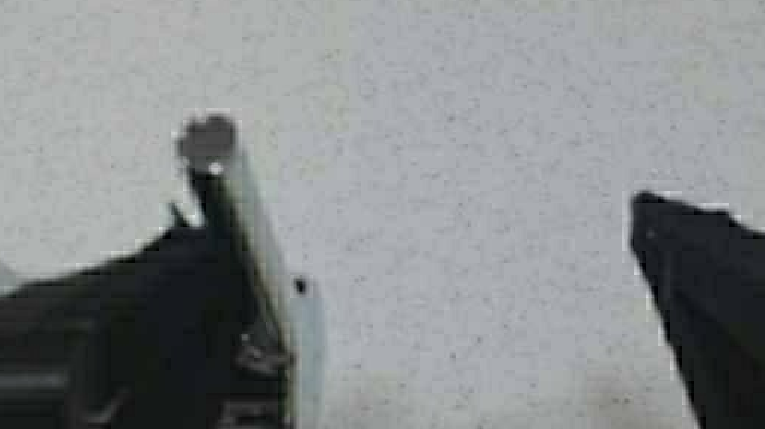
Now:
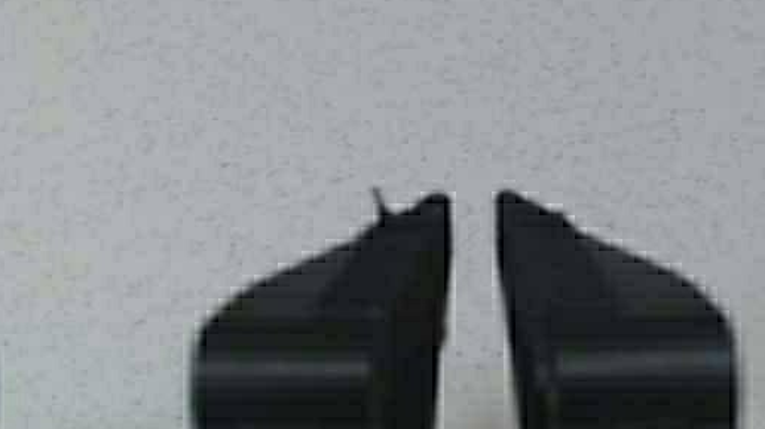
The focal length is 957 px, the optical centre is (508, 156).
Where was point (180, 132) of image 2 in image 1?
[331, 91]
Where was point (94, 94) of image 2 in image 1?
[237, 46]
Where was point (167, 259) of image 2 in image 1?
[319, 227]
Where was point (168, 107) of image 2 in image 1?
[317, 64]
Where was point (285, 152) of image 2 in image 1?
[446, 117]
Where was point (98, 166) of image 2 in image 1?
[244, 124]
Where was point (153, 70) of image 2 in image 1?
[300, 24]
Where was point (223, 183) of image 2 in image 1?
[379, 148]
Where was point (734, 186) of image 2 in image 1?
out of view
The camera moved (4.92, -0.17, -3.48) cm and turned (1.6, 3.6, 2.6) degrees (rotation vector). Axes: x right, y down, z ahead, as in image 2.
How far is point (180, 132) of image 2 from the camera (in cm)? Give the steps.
In image 1: (331, 91)
Lens distortion: small
With the camera's turn undone = (331, 91) rotated by (-1.6, -3.6, -2.6) degrees = (266, 127)
Parallax in x = 266 - 180 = 86 px
Pixels from centre = 266 - 508 = -242 px
Depth = (focal length * move right - pixels from centre * move ahead) / parallax = (957 * 4.92 - (-242) * (-3.48)) / 86 = (4708.44 - 842.16) / 86 = 3866.28 / 86 = 45.0 cm
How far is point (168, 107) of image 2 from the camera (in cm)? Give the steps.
In image 1: (317, 64)
Lens distortion: small
With the camera's turn undone = (317, 64) rotated by (-1.6, -3.6, -2.6) degrees = (251, 100)
Parallax in x = 251 - 168 = 83 px
Pixels from centre = 251 - 508 = -257 px
Depth = (focal length * move right - pixels from centre * move ahead) / parallax = (957 * 4.92 - (-257) * (-3.48)) / 83 = (4708.44 - 894.36) / 83 = 3814.08 / 83 = 46.0 cm
